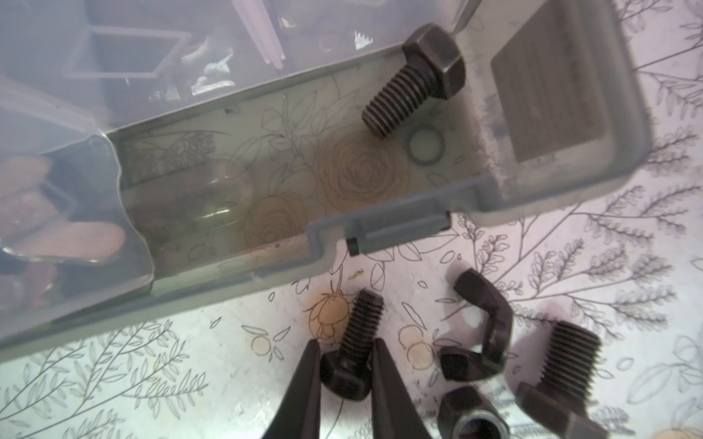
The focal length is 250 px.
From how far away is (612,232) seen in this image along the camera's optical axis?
0.319ft

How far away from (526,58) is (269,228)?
0.10 meters

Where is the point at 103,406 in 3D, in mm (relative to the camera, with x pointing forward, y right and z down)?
(101, -100, 74)

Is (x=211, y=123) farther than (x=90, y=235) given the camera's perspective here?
Yes

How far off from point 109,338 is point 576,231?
19.4 cm

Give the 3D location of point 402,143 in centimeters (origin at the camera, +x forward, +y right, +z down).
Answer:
(9.8, 2.2, -2.6)

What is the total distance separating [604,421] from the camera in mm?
96

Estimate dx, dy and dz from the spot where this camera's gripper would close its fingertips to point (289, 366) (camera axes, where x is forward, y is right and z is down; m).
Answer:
(0.005, -0.022, 0.007)

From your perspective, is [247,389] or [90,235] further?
[247,389]

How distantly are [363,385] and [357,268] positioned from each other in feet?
0.13

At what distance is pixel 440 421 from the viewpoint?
95mm

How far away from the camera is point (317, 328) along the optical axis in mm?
99

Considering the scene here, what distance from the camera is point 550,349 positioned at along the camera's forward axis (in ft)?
0.30

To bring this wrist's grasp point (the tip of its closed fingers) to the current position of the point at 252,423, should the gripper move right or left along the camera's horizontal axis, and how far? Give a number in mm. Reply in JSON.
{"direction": "left", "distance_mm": 37}

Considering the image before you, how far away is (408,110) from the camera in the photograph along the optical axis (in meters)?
0.09

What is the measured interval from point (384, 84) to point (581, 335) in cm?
11.2

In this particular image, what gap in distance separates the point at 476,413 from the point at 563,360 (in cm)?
3.5

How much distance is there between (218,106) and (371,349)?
4.23 inches

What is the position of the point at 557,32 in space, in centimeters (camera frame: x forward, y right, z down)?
(6.0, 5.1, -4.1)

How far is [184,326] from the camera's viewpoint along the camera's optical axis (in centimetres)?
10.1

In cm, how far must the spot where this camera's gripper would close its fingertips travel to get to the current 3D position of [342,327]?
0.9

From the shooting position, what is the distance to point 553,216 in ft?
0.32

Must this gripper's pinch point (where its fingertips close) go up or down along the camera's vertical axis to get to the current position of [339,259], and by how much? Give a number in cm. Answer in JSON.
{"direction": "up", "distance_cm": 3.3}

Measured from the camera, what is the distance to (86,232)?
0.08 meters
